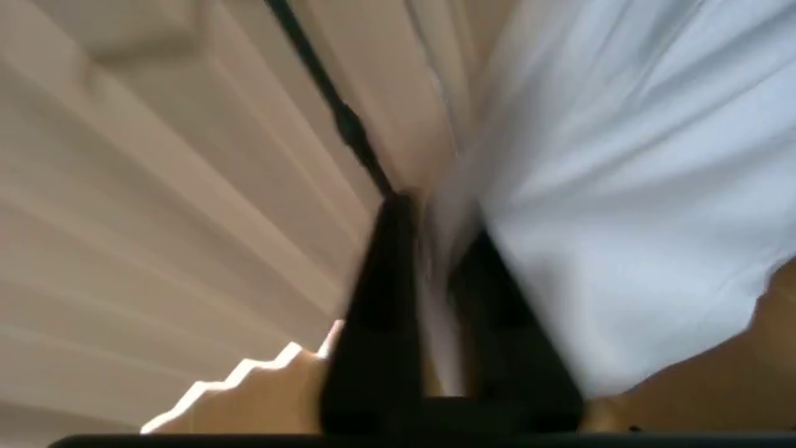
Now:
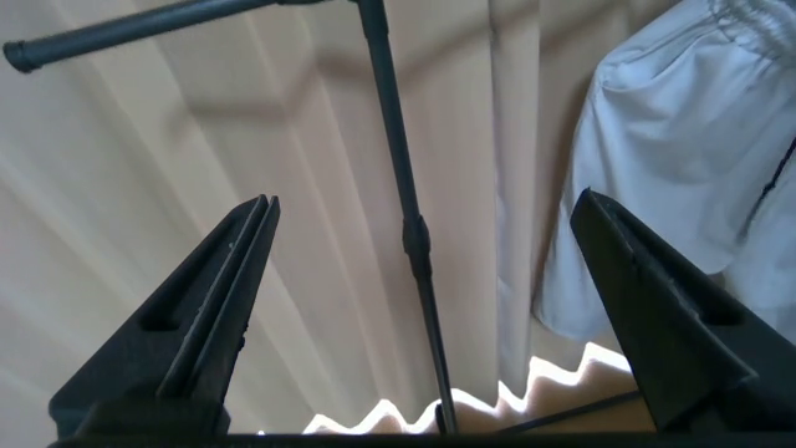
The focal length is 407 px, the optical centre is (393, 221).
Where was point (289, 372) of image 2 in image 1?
[300, 287]
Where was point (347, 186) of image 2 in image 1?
[282, 98]
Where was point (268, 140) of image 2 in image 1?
[188, 72]
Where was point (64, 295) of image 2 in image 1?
[69, 271]
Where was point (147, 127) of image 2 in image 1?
[65, 92]
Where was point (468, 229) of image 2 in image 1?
[416, 110]
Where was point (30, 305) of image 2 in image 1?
[45, 287]
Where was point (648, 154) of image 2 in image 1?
out of view
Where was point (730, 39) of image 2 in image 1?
out of view
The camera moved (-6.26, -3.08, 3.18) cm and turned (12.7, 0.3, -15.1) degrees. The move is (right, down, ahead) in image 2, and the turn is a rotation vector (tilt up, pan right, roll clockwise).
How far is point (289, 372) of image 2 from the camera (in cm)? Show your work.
Same point in image 1: (300, 287)
Lens distortion: small
Without the rotation = (300, 287) rotated by (-12.7, -0.3, 15.1) degrees = (265, 354)
Shift in x = 265 - 289 = -24 px
Pixels from centre = 265 - 393 = -128 px
Depth = (focal length * move right - pixels from centre * move ahead) / shift = (407 * (-6.26) - (-128) * 3.18) / (-24) = (-2547.82 - (-407.04)) / (-24) = -2140.78 / (-24) = 89.2 cm
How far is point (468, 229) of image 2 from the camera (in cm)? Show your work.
Same point in image 1: (416, 110)
Lens distortion: small
Without the rotation = (416, 110) rotated by (-12.7, -0.3, 15.1) degrees = (429, 211)
Shift in x = 429 - 468 = -39 px
Pixels from centre = 429 - 393 = 36 px
Depth = (focal length * move right - pixels from centre * move ahead) / shift = (407 * (-6.26) - 36 * 3.18) / (-39) = (-2547.82 - 114.48) / (-39) = -2662.3 / (-39) = 68.3 cm
